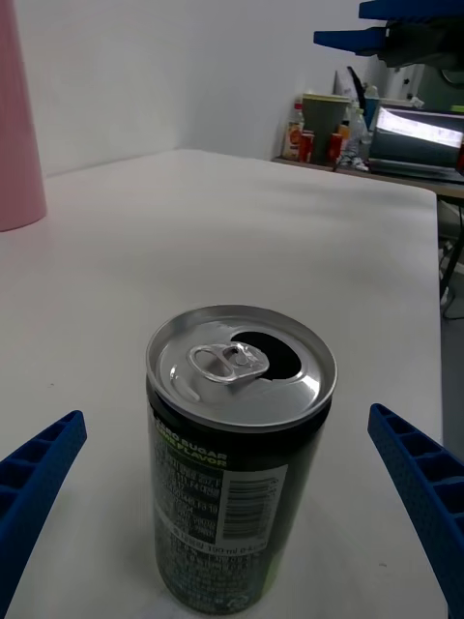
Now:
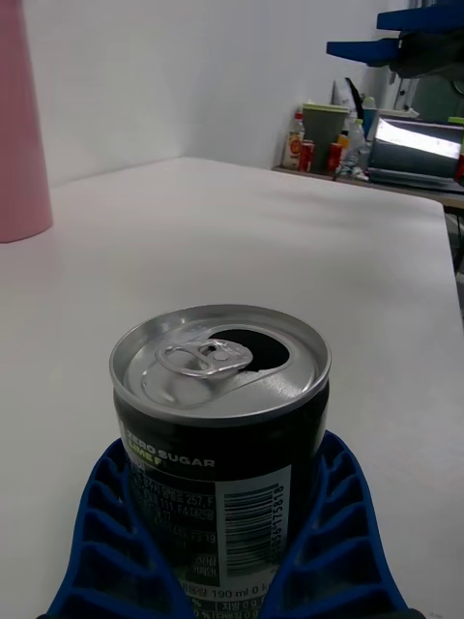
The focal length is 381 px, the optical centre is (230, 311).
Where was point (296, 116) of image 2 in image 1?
[295, 106]
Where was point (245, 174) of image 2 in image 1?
[240, 165]
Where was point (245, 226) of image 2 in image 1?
[234, 215]
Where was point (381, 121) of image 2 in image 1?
[382, 110]
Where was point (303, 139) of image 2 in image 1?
[302, 130]
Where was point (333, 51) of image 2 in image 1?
[320, 41]
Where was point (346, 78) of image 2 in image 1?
[348, 68]
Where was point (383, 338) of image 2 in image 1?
[358, 320]
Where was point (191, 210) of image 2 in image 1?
[184, 200]
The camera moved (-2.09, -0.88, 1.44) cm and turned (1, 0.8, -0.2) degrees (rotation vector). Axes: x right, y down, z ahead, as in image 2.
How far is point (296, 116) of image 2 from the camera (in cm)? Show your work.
Same point in image 1: (295, 106)
Lens distortion: small
With the camera's turn undone = (295, 106) rotated by (-1, -0.8, 0.2) degrees = (290, 115)
Shift in x = 290 - 296 = -6 px, too small to triangulate
Depth by eye ≈ 151.7 cm
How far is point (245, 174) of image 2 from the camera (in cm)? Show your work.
Same point in image 1: (240, 165)
Lens distortion: small
With the camera's turn undone = (240, 165) rotated by (-1, -0.8, 0.2) degrees = (235, 173)
Shift in x = 235 - 245 = -10 px
Pixels from centre = 235 - 230 = 5 px
Depth = (focal length × move right - pixels from centre × move ahead) / shift = (381 × (-2.09) - 5 × 1.44) / (-10) = (-796.29 - 7.2) / (-10) = -803.49 / (-10) = 80.3 cm
